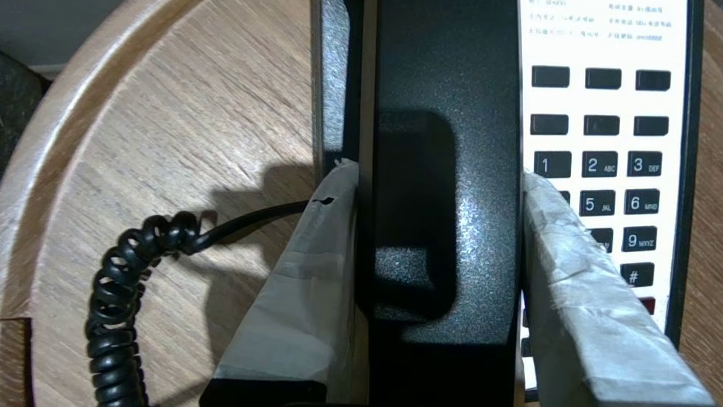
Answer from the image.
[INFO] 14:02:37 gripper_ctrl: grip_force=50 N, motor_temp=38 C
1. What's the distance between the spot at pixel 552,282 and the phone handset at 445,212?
My estimate is 3 centimeters.
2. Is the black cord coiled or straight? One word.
Coiled
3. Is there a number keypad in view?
Yes, there is a number keypad on the right.
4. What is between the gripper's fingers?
A black phone handset
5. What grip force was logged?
The logged grip force was 50 N.
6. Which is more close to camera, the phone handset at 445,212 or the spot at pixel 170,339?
The phone handset at 445,212, it seems.
